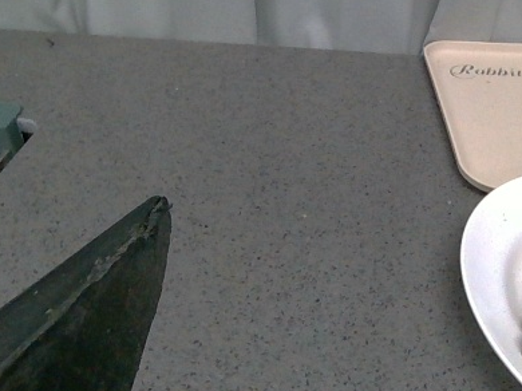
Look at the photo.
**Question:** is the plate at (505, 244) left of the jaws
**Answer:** No.

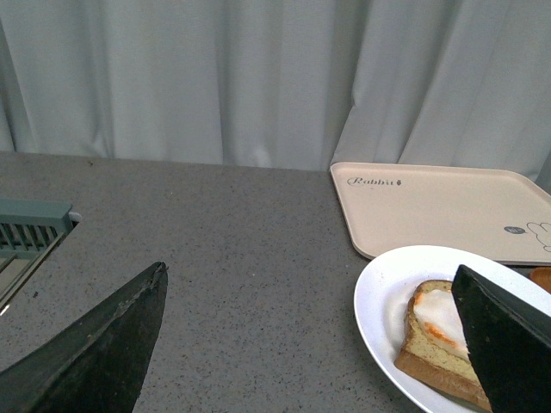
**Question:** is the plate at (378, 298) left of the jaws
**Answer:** No.

